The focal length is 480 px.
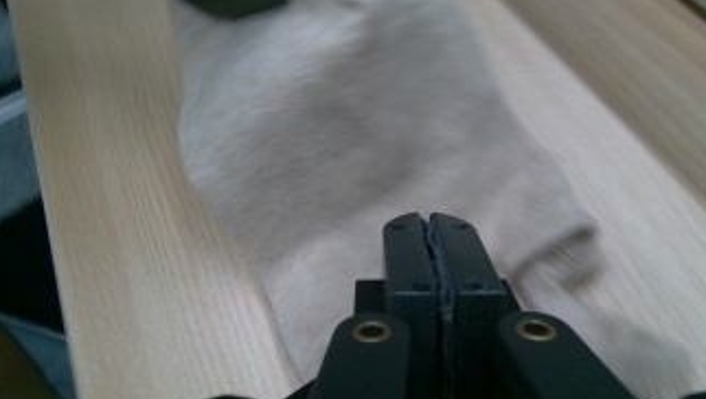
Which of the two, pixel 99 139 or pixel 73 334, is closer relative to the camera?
pixel 73 334

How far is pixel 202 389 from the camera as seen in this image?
0.426 feet

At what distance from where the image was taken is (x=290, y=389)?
0.12 meters

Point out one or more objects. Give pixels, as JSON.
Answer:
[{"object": "sock", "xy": [360, 132]}]

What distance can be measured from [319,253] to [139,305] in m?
0.06

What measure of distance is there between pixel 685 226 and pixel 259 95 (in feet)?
0.38

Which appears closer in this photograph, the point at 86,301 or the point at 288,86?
the point at 288,86

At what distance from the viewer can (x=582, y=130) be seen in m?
0.14

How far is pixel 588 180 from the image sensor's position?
5.22 inches

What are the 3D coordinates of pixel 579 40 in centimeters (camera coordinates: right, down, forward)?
(7.5, -5.3, 15.5)

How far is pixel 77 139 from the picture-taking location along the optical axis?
0.596 feet

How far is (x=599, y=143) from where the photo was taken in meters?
0.14

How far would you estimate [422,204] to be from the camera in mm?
114

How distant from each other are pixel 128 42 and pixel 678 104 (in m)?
0.20

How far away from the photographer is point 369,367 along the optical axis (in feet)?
0.17

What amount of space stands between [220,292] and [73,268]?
0.05 metres

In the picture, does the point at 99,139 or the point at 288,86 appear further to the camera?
the point at 99,139

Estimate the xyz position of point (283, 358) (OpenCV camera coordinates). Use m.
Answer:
(-0.018, 0.042, 0.126)
